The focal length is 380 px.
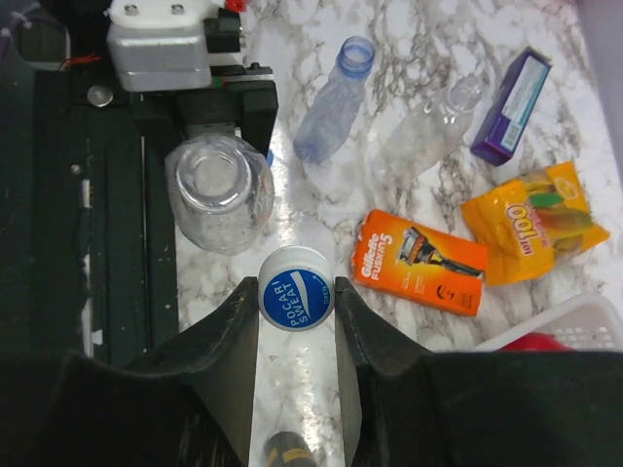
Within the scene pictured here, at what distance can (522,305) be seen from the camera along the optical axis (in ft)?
1.806

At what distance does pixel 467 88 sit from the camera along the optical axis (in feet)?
1.165

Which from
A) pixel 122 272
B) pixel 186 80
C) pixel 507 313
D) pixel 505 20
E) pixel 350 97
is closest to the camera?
pixel 186 80

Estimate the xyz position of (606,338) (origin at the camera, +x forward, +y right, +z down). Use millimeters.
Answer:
(465, 361, 126)

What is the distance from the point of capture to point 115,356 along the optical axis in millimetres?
440

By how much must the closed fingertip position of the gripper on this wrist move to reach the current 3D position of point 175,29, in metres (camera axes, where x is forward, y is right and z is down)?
(0.019, -0.055, -0.111)

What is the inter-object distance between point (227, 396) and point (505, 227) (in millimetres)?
506

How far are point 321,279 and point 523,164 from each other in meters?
0.579

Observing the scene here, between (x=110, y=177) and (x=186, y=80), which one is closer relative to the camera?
(x=186, y=80)

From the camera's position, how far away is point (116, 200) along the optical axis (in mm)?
473

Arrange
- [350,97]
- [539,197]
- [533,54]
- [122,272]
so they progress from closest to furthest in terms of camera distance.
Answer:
1. [350,97]
2. [122,272]
3. [539,197]
4. [533,54]

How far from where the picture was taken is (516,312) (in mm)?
546

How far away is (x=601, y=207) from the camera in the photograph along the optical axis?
61.1cm

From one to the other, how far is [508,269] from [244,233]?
0.430 metres

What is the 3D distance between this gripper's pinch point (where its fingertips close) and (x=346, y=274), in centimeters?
36.5

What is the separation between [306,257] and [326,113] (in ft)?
1.016

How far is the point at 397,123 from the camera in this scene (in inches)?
22.39

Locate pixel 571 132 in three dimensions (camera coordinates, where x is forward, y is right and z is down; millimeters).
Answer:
(629, 429, -171)

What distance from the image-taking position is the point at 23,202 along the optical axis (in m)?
0.450

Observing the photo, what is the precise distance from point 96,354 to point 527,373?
1.641ft

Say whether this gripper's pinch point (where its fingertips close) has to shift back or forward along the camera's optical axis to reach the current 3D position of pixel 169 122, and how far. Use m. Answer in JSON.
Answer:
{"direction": "forward", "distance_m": 0.077}

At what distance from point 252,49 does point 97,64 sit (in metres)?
0.206

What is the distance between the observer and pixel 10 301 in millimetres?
428

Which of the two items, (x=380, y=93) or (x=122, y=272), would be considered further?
(x=380, y=93)

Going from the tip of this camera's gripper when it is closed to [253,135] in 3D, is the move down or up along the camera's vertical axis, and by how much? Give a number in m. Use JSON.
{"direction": "up", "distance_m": 0.086}

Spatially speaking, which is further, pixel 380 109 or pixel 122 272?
pixel 380 109

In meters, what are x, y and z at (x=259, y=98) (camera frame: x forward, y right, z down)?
(0.230, -0.033, -0.083)
